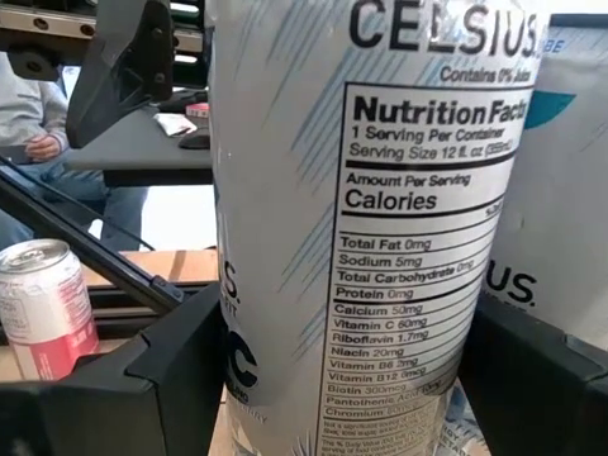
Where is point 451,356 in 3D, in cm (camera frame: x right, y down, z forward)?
(2.9, 2.5, 8.1)

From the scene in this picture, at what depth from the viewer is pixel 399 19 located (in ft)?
0.16

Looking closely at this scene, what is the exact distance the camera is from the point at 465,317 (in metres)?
0.08

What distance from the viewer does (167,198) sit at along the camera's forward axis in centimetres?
166.3

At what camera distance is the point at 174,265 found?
561 mm

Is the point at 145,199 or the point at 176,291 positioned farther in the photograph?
the point at 145,199

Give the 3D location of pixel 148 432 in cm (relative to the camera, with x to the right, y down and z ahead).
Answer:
(-2.2, 3.0, 5.9)

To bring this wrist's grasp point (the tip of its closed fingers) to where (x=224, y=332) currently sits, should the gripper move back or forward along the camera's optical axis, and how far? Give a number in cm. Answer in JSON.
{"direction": "back", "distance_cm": 2.1}

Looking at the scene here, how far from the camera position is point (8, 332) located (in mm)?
337

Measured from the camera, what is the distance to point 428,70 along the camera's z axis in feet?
0.17

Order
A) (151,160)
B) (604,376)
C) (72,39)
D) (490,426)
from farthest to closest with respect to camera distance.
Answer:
(151,160), (72,39), (490,426), (604,376)

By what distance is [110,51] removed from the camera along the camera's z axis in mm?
177

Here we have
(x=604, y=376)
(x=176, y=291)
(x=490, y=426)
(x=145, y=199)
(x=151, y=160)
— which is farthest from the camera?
(x=145, y=199)

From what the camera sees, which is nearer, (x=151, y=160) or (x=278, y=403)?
(x=278, y=403)

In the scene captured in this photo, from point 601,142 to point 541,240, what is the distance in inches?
0.89

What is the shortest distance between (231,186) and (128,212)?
1.49 meters

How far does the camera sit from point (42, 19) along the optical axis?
19.6 centimetres

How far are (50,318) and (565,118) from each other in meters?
0.38

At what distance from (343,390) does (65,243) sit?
0.35 meters

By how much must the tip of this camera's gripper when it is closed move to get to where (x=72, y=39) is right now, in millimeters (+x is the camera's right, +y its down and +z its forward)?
(-129, -113, 98)

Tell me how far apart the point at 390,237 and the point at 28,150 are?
169.2 cm

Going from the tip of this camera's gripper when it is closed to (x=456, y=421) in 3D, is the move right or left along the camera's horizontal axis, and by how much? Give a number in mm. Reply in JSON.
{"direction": "right", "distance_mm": 30}

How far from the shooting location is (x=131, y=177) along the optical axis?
2.582 feet

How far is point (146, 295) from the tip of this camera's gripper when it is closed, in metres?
0.35

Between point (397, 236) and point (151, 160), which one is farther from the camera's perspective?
point (151, 160)

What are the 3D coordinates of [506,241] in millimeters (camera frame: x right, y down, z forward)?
(47, 3, 94)
